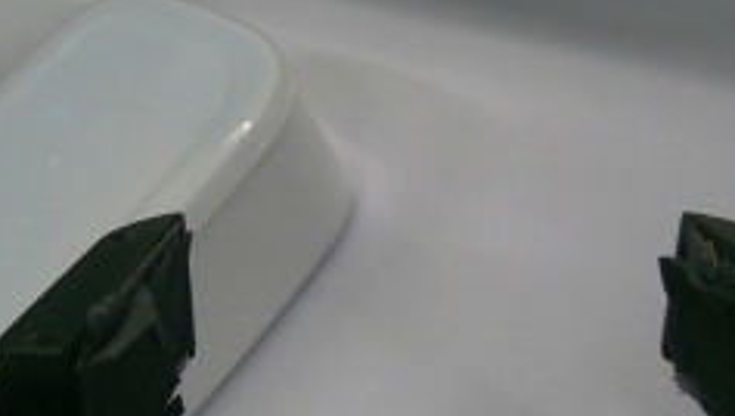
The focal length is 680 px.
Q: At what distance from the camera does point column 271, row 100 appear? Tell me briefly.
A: The camera is 0.171 m from point column 271, row 100.
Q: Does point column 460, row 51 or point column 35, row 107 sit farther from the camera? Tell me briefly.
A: Point column 460, row 51, it's more distant.
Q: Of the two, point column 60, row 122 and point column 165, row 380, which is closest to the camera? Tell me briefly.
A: That would be point column 165, row 380.
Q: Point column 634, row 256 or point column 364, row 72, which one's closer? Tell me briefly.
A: Point column 634, row 256 is nearer the lens.
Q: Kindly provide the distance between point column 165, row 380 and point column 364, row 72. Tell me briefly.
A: It comes to 0.191 m.
